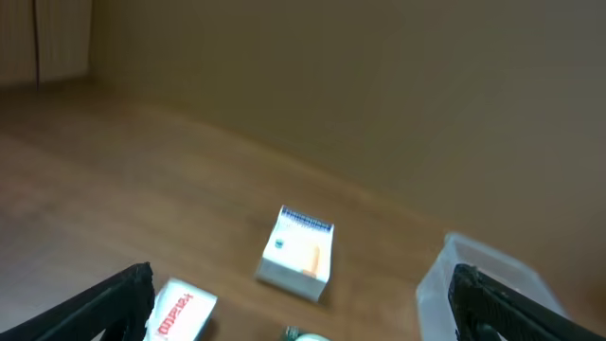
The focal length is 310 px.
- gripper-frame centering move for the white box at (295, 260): 0.9 cm left; 17.1 cm down
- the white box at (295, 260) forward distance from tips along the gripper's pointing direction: 19.6 cm
